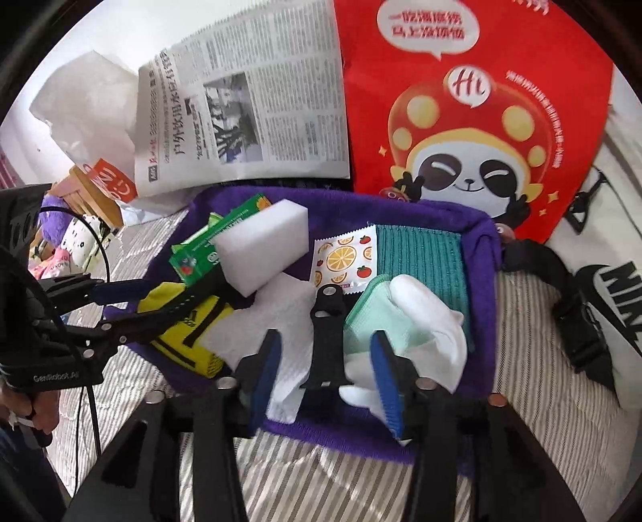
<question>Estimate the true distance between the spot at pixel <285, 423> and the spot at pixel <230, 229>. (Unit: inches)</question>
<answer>I get 5.8 inches.</answer>
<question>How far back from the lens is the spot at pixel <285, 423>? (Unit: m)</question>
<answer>Maybe 0.130 metres.</answer>
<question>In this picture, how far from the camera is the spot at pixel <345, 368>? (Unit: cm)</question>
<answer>Its depth is about 14.4 centimetres.</answer>
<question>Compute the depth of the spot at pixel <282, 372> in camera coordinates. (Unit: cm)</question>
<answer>Looks like 14.0 centimetres.</answer>
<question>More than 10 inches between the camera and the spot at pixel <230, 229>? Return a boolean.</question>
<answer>False</answer>
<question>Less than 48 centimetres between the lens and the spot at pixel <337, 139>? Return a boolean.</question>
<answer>True</answer>
